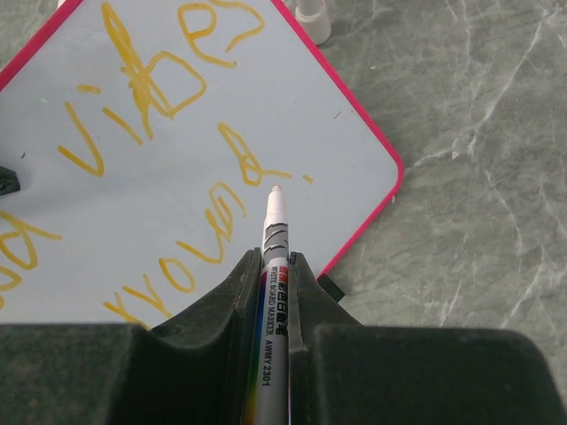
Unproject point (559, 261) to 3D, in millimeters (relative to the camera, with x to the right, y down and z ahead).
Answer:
(241, 43, 328)

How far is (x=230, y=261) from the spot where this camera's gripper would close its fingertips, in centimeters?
16.8

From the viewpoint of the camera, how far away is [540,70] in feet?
1.23

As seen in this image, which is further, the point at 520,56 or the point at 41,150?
the point at 520,56

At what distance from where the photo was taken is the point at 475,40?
1.311 ft

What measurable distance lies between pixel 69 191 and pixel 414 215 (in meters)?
0.29

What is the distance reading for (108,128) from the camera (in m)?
0.25

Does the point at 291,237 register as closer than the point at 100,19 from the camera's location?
No

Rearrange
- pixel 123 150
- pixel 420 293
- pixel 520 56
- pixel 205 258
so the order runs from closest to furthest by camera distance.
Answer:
pixel 123 150, pixel 205 258, pixel 420 293, pixel 520 56

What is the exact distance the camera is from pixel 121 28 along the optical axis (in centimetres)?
23.1

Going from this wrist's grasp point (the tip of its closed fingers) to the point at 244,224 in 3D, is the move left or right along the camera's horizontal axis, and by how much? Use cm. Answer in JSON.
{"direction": "left", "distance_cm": 2.8}

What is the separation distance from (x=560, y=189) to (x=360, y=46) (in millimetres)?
254

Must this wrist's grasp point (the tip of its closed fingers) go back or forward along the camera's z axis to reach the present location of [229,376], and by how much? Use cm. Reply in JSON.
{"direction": "back", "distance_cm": 9.8}

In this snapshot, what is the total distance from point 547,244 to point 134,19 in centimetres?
37.0

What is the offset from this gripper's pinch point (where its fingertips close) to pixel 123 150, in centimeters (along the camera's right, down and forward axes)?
(-10.3, -5.9, 10.6)

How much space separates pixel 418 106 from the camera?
39.8 centimetres

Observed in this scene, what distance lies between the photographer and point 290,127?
11.64 inches

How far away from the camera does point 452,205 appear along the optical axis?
1.195 ft

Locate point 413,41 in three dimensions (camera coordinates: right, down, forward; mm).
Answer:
(143, -189, 419)

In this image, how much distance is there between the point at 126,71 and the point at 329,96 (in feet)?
0.48

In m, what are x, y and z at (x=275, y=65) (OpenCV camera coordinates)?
(-0.005, -0.106, 0.276)

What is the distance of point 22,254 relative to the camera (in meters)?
0.27

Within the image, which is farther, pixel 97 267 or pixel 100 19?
pixel 97 267

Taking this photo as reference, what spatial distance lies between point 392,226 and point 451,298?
85mm

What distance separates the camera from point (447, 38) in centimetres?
40.9

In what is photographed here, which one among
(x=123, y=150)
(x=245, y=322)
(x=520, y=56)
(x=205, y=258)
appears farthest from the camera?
(x=520, y=56)

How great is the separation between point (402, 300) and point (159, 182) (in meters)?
0.24
